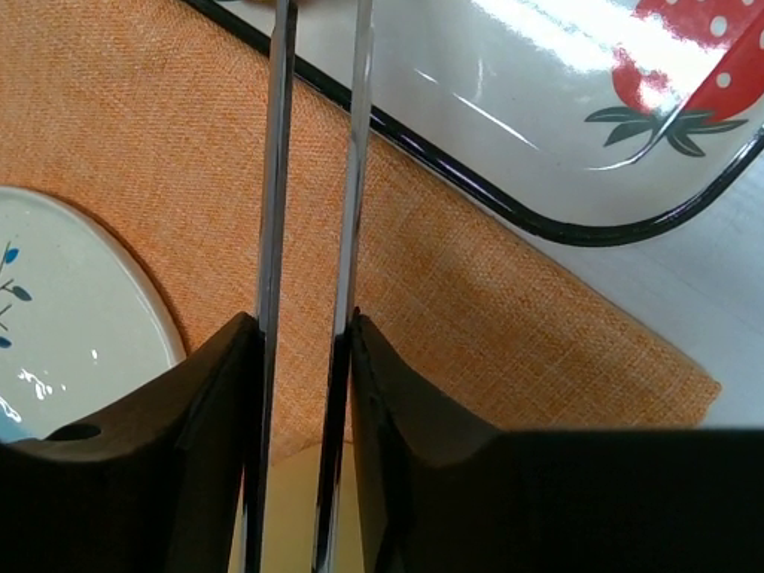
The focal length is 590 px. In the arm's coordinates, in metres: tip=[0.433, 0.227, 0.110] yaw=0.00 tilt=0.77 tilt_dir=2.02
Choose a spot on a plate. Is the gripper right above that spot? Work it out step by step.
Plate: pixel (34, 323)
Going straight down, the gripper lands at: (390, 267)
Offset right in the image ~ -0.194 m
Offset up in the image ~ -0.050 m
Image right, in the arm's axes = (cos(yaw), sin(yaw)) = (cos(0.00), sin(0.00)) = (1.000, 0.000)
Image up, in the arm's axes = (-sin(yaw), cos(yaw)) = (0.000, 1.000)
Move = offset right * image right + offset up * image up = -0.194 * (1.000, 0.000) + (-0.050) * (0.000, 1.000) = (-0.194, -0.050) m
New position = tip + move = (0.433, 0.227) + (-0.194, -0.050) = (0.239, 0.177) m
Distance to move = sqrt((-0.194)**2 + (-0.050)**2) = 0.200 m
Lined up (within 0.02 m)? 0.200 >= 0.02, so no
